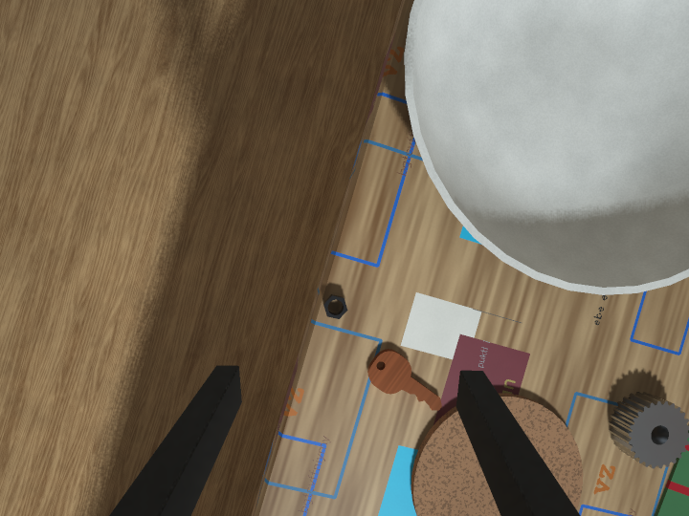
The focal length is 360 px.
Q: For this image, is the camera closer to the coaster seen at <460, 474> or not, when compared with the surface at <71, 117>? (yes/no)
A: yes
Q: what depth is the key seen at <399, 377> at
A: 16.7 centimeters
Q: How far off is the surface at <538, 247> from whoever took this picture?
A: 15.6 centimeters
